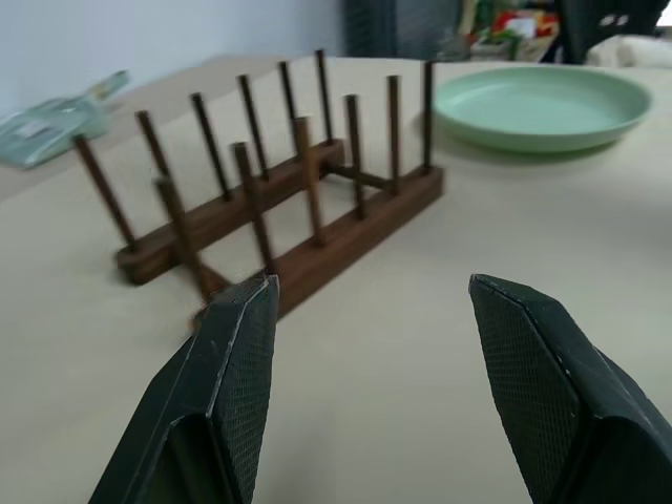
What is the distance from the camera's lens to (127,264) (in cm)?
26.2

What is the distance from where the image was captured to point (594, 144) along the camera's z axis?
13.01 inches

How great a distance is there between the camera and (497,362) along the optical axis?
0.09 metres

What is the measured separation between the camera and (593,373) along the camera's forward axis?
0.206 feet

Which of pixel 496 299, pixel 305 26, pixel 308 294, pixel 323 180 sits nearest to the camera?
pixel 496 299

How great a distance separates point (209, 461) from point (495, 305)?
2.52 inches

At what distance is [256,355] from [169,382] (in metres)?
0.02

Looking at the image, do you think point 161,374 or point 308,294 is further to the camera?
point 308,294

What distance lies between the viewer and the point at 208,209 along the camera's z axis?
0.30m

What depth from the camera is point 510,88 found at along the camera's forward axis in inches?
18.20

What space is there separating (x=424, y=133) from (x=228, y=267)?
16.1 cm

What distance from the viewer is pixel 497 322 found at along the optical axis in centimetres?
8.9

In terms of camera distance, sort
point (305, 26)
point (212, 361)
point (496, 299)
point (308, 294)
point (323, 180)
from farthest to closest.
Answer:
1. point (305, 26)
2. point (323, 180)
3. point (308, 294)
4. point (496, 299)
5. point (212, 361)

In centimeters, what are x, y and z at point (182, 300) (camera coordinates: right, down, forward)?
(-9.3, 2.7, 24.8)

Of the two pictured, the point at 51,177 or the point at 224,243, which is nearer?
the point at 224,243

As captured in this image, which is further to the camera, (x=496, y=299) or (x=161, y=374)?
(x=496, y=299)

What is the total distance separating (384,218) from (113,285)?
0.18 metres

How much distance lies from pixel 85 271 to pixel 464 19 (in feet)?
3.82

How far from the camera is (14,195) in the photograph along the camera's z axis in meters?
0.40

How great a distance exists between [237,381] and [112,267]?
0.25 metres

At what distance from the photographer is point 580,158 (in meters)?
0.33

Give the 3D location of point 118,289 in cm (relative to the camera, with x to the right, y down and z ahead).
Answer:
(-14.0, 2.2, 26.4)

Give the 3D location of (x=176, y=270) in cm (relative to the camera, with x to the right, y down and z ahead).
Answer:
(-10.5, 1.0, 27.3)
